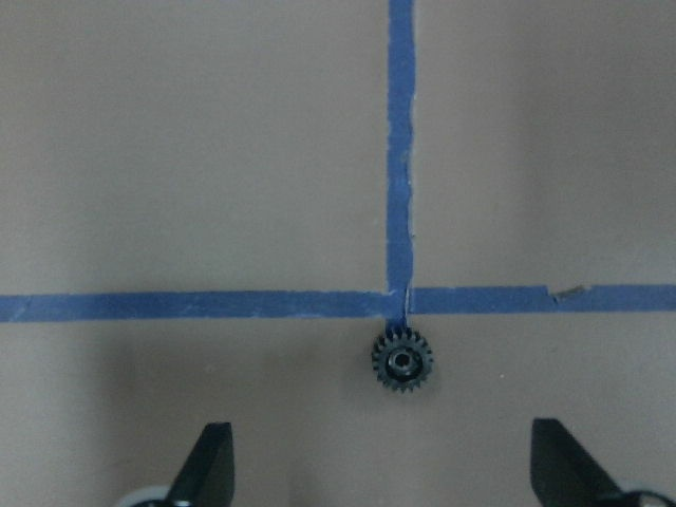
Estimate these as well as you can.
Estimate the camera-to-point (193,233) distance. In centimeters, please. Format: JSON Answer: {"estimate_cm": 18.0}
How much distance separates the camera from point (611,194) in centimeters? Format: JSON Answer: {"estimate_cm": 18.0}
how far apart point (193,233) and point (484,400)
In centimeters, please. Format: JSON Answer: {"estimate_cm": 12.5}
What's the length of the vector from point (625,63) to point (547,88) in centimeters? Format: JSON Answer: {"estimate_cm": 3.0}
